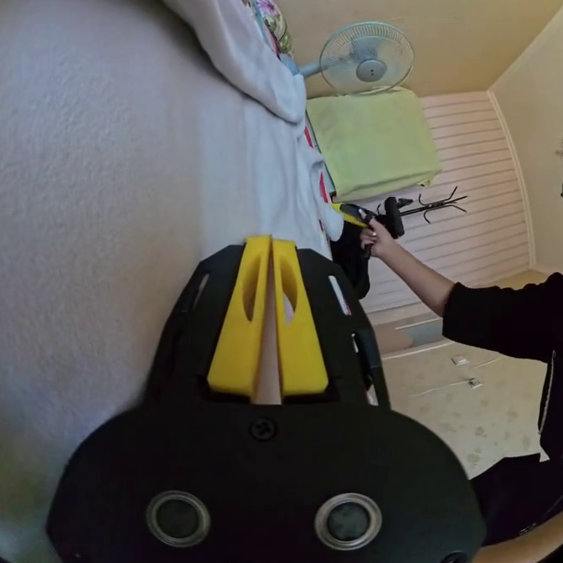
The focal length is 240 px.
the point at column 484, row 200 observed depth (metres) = 1.9
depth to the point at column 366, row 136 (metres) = 1.6
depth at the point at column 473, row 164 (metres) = 1.8
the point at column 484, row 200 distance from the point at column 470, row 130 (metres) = 0.8
